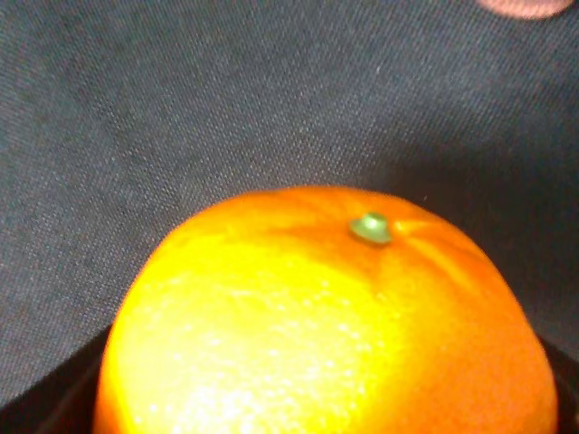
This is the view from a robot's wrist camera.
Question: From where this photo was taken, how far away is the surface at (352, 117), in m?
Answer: I'd say 0.202m.

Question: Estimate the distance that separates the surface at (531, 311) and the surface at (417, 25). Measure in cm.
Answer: It's about 11.9cm.

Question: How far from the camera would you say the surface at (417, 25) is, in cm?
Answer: Maybe 19.0cm.

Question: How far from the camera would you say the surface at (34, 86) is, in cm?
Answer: Maybe 20.7cm.

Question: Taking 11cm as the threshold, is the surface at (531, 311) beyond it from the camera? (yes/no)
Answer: yes

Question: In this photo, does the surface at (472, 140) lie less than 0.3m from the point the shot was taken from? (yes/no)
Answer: yes

